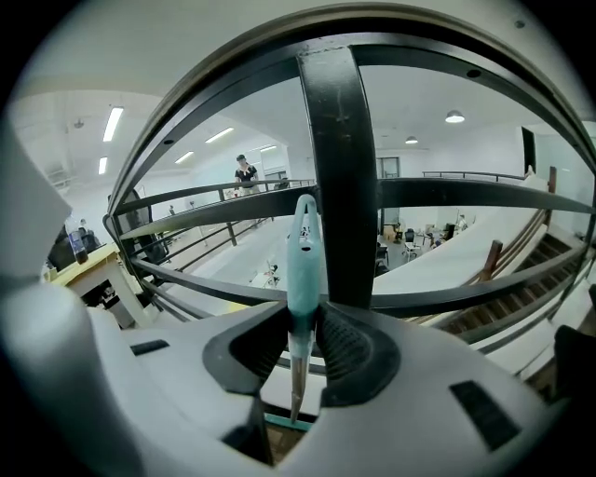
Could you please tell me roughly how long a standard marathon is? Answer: A standard marathon is about 42.2 kilometres long.
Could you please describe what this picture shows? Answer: It is a wide-angle view from a gripper holding a teal object with a pointed metal tip in front of a dark railing, with a bright indoor space, a staircase and a person in the background.
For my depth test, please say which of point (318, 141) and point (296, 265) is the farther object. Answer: Point (318, 141)
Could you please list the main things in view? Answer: In view are gripper jaws, a teal tool, dark railings, a staircase, ceiling lights, chairs and a person.
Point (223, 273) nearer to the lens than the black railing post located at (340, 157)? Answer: No
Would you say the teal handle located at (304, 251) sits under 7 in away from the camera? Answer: Yes
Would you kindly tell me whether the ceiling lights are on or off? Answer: The ceiling lights are on.
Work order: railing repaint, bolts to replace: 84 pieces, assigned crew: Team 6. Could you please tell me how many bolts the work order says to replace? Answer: The work order says to replace 84 bolts.
